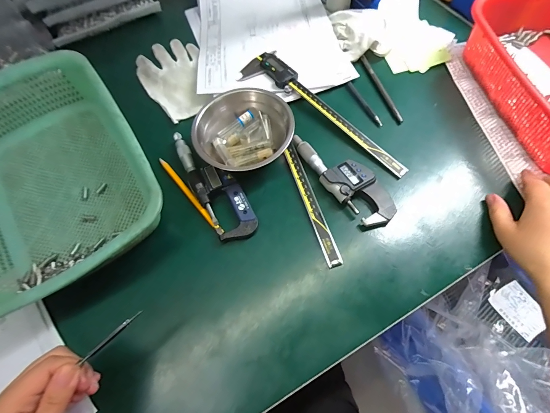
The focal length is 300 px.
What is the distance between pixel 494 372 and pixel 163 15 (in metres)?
0.861

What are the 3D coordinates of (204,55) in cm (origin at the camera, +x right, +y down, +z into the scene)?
(-11.4, -24.6, 48.0)

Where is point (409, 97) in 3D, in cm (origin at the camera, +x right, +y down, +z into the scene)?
(19.8, -15.9, 43.5)

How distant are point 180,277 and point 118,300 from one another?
0.075 meters

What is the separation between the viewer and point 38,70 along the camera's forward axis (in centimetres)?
37.3

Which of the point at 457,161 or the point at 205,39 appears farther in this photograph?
the point at 205,39

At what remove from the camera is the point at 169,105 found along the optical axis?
45.4 centimetres

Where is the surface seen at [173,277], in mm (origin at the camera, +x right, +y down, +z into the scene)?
(-120, 84, 350)

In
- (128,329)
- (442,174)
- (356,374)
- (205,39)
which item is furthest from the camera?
(356,374)

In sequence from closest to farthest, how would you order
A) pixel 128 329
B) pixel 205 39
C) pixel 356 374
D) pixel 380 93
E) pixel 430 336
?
pixel 128 329 < pixel 380 93 < pixel 205 39 < pixel 430 336 < pixel 356 374

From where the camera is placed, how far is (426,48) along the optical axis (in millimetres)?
460

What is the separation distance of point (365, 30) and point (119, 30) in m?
0.416

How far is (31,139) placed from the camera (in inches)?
15.93

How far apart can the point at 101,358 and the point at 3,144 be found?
31.2cm

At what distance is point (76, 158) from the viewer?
0.412 metres

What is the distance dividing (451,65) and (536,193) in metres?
0.245

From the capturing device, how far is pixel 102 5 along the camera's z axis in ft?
1.637

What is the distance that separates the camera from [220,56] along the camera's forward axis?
0.476 meters

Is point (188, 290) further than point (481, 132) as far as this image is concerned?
No

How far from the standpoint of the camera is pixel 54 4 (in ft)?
1.529

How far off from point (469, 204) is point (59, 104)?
56.0 cm

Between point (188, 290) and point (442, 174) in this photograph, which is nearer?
point (188, 290)

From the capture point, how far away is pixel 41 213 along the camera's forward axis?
0.375m
